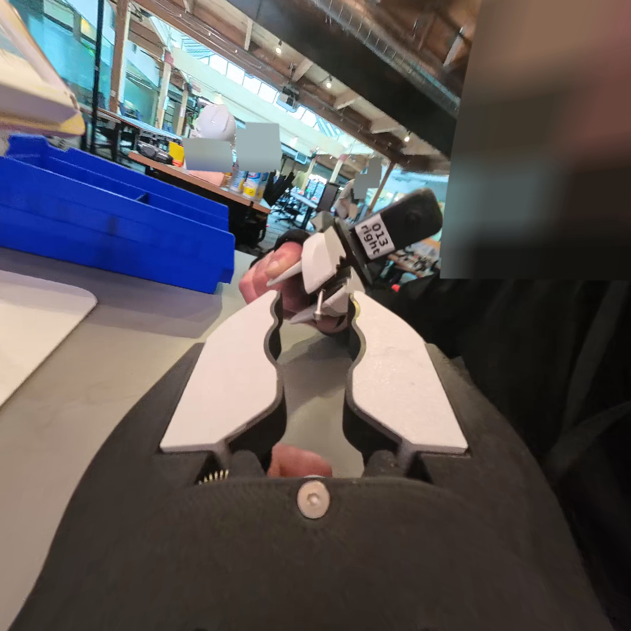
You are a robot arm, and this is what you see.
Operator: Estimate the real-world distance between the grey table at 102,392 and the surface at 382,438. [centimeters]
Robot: Approximately 22.9 centimeters
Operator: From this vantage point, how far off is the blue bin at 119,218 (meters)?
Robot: Approximately 0.312 meters
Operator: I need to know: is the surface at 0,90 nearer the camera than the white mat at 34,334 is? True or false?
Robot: True
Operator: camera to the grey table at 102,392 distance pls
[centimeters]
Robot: Approximately 20.4 centimeters
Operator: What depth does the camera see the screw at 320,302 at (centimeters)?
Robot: Approximately 15.4 centimeters
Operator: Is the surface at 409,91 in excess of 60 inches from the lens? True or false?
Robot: True
